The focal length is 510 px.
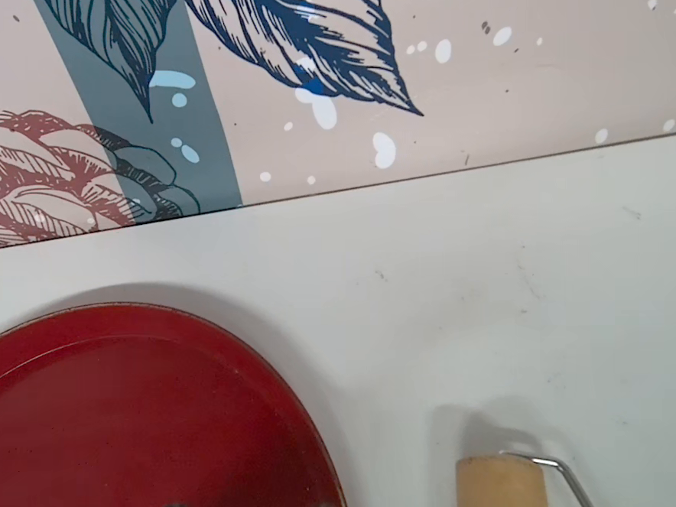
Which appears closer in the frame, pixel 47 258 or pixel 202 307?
pixel 202 307

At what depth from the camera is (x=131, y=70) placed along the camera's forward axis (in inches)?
12.31

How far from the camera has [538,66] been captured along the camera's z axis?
37.1 cm

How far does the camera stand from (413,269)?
357 mm

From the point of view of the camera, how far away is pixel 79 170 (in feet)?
1.17

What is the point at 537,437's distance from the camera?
0.30 metres

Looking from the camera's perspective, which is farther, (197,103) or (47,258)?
(47,258)

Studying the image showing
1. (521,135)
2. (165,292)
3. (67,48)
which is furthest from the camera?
(521,135)

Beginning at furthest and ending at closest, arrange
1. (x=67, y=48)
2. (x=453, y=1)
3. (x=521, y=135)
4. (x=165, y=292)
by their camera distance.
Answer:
(x=521, y=135) > (x=165, y=292) > (x=453, y=1) > (x=67, y=48)

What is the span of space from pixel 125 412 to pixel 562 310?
0.900 ft

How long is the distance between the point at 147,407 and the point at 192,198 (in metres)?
0.15

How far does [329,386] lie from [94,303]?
6.99 inches

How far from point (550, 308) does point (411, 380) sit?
0.318 ft

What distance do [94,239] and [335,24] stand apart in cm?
23.3

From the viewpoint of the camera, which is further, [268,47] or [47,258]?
[47,258]

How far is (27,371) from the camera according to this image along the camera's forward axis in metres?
0.31

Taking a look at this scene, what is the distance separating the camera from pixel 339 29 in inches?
12.74

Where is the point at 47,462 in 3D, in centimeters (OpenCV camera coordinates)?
(-17.4, 11.6, 29.0)

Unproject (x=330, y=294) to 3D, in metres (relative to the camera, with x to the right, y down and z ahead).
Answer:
(-0.007, 0.025, 0.349)

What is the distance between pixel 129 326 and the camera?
31.6 centimetres

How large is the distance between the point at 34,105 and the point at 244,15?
14.9cm

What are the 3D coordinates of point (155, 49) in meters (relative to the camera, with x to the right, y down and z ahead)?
(-0.115, -0.119, 0.307)

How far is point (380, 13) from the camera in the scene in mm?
322
